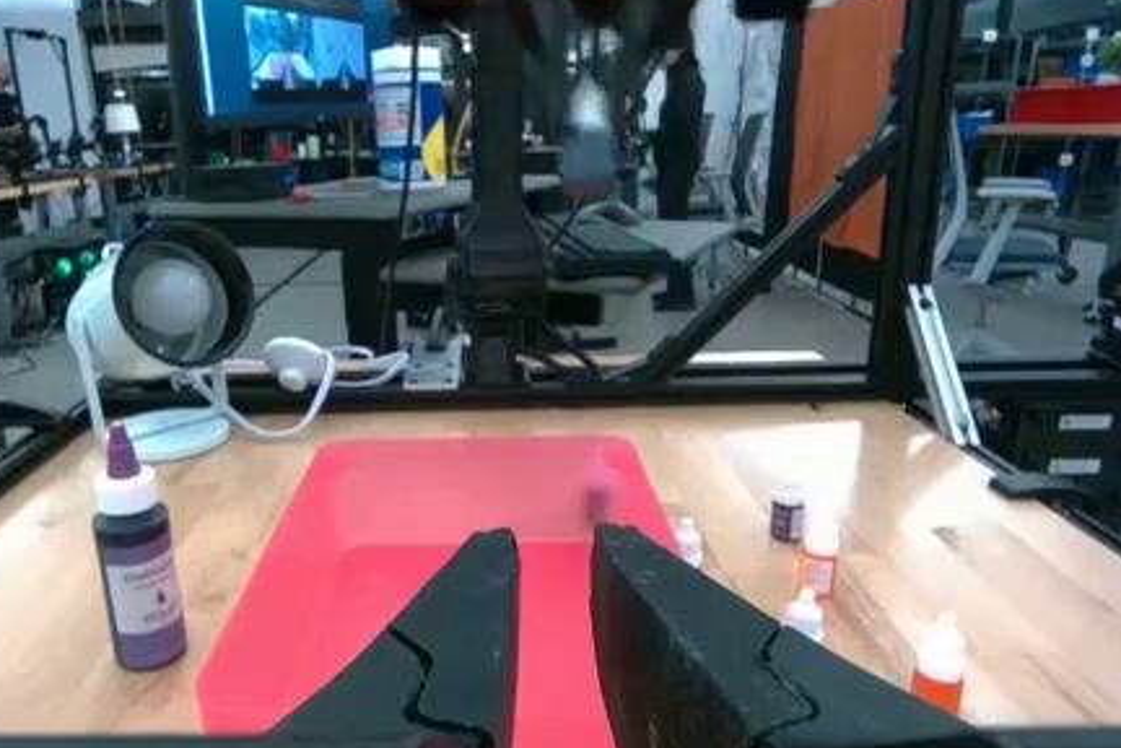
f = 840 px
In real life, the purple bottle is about 12.1 cm long.
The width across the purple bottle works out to 3.4 cm.
